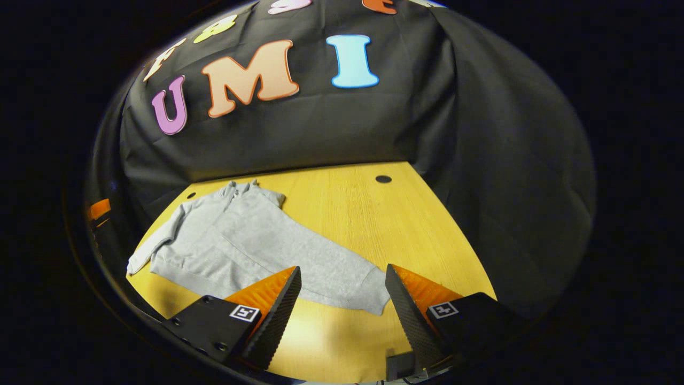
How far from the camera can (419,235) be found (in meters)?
0.349

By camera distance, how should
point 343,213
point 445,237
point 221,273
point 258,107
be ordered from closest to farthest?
point 221,273
point 445,237
point 343,213
point 258,107

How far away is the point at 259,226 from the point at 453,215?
0.867m

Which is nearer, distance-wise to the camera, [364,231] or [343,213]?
[364,231]

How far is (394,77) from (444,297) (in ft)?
2.346

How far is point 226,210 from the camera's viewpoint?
0.437 m

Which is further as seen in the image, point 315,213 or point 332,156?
point 332,156

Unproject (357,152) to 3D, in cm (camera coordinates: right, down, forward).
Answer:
(6.1, -19.9, 64.6)

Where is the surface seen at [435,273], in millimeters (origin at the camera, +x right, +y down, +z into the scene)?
(179, 166, 263)

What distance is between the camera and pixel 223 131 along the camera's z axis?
51.6cm

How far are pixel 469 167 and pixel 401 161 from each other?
325 millimetres

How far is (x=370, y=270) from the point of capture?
28.7cm

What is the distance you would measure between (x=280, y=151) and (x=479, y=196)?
2.789 feet

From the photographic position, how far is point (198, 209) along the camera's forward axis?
1.473 feet

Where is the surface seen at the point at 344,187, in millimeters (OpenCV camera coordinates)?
(9, -35, 538)

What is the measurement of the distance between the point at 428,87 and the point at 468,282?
76.0 cm

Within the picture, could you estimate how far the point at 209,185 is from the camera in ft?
2.061

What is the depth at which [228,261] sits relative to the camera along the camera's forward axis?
0.289 meters

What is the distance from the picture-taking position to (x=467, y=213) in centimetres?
64.4

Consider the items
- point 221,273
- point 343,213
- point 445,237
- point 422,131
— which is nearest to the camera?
point 221,273

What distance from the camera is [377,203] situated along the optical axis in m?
0.458

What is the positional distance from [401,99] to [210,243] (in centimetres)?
80.7

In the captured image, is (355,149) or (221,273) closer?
(221,273)
